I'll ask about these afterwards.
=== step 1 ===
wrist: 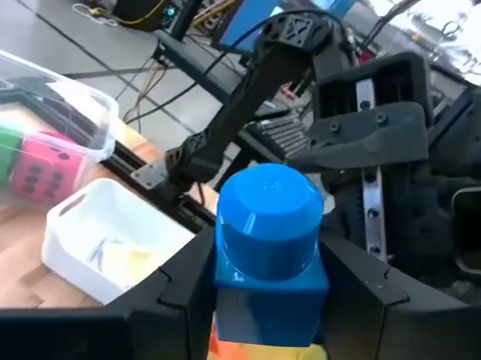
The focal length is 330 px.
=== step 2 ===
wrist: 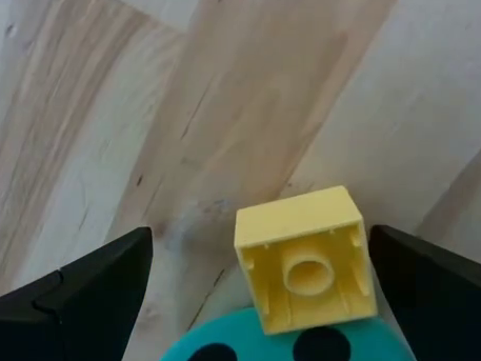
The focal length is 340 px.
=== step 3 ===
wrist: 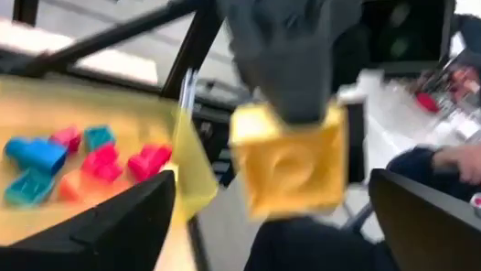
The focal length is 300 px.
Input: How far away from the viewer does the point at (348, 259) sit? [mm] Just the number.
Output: 755
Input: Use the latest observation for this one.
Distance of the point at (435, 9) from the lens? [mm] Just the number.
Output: 141
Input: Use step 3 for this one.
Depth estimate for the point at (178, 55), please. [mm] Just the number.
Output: 485
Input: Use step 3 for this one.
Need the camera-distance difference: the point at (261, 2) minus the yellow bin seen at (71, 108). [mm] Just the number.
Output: -310
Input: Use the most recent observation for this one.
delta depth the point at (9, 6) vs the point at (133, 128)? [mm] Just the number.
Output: 1446
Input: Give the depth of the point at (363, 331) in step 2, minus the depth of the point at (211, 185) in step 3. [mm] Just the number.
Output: -295
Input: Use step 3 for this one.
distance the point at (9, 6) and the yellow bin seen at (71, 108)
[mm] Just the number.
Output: 2128
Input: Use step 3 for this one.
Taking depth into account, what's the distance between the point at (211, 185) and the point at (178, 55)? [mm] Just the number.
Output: 228
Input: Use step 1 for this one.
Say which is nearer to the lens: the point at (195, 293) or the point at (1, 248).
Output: point at (195, 293)
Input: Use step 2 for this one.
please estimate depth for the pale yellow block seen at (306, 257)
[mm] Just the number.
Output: 82
